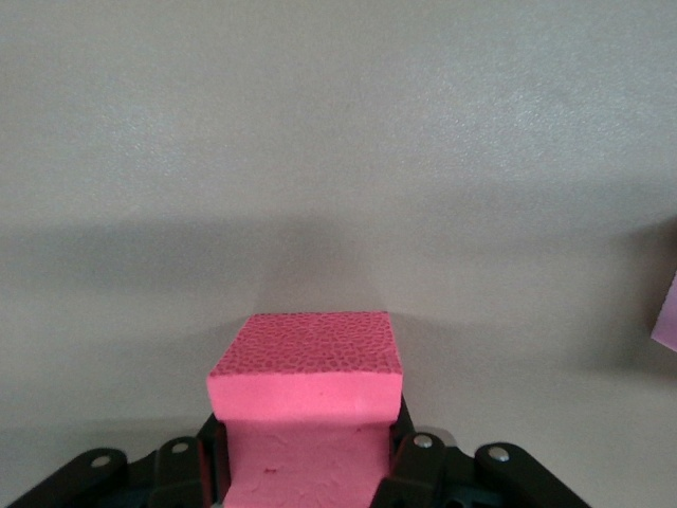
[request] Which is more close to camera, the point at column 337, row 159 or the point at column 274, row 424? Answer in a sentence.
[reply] Comparing the point at column 337, row 159 and the point at column 274, row 424, the smaller distance from the camera belongs to the point at column 274, row 424.
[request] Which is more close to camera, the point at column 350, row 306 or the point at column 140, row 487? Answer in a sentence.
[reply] Comparing the point at column 350, row 306 and the point at column 140, row 487, the smaller distance from the camera belongs to the point at column 140, row 487.
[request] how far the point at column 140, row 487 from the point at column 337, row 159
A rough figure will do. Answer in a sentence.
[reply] The Euclidean distance from the point at column 140, row 487 to the point at column 337, row 159 measures 0.13 m.
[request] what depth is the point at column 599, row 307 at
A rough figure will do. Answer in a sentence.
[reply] Seen from the camera, the point at column 599, row 307 lies at a depth of 0.17 m.
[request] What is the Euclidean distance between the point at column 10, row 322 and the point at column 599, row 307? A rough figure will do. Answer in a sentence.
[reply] The distance of the point at column 10, row 322 from the point at column 599, row 307 is about 0.26 m.
